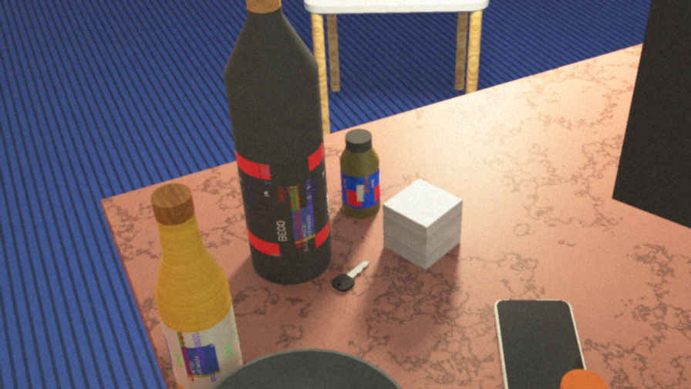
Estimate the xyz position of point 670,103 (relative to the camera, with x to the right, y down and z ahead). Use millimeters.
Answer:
(275, -77, 676)

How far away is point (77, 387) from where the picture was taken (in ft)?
5.20

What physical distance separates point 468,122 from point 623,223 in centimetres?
26.7

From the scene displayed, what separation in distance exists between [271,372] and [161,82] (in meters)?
2.02

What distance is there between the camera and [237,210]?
0.95m

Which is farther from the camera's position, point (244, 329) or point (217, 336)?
point (244, 329)

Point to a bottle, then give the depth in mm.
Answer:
(359, 175), 892 mm

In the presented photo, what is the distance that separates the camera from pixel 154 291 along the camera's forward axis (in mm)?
643

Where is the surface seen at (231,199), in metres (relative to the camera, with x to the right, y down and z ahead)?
(-0.138, 0.006, 0.969)

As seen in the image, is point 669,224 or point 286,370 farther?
point 669,224

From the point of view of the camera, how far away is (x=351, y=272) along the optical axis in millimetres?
854

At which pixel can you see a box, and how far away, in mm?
[422,223], 824 mm

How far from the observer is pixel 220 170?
1.02 meters

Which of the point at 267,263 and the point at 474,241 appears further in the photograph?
the point at 474,241

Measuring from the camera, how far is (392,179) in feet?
3.24

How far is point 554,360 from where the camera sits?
2.424 feet

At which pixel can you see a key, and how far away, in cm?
(348, 279), 84.5 cm

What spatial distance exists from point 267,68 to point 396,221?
237 mm

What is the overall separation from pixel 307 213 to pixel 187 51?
2.06 metres

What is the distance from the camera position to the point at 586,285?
0.83 metres
